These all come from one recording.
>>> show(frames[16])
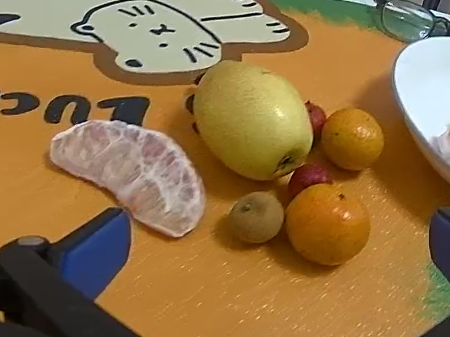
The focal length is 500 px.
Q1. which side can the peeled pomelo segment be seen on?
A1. Left.

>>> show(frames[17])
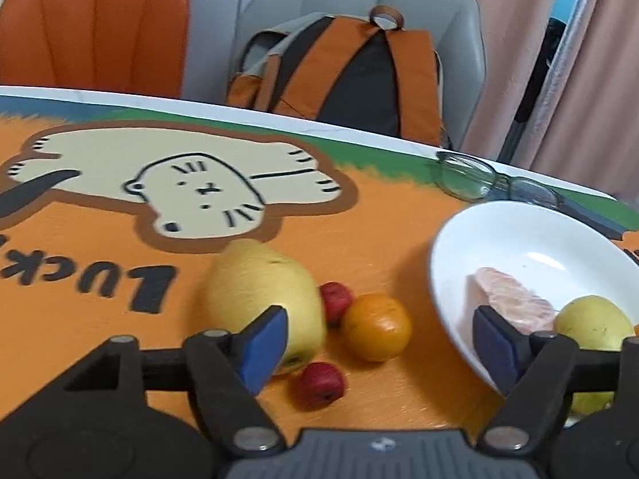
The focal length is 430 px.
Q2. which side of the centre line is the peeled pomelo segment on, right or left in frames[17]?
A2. Right.

